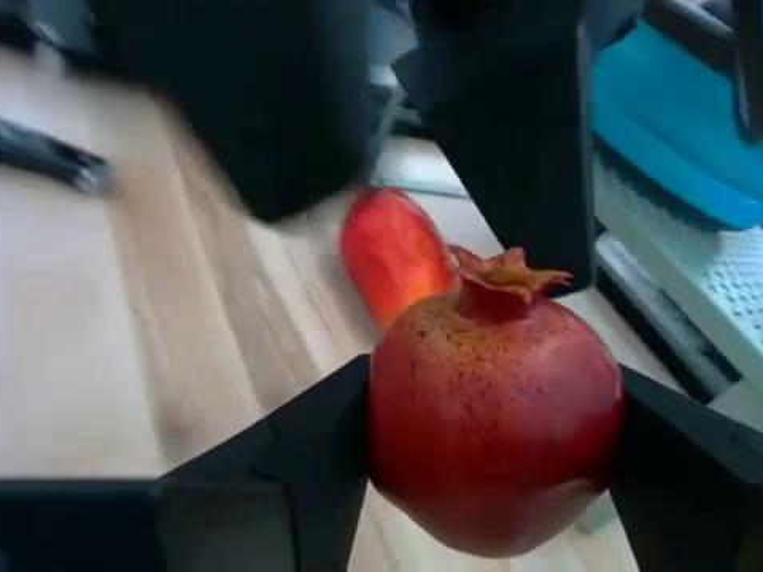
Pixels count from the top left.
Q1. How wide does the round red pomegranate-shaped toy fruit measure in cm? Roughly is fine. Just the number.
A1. 4

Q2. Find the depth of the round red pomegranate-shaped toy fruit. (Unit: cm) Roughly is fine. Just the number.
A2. 8

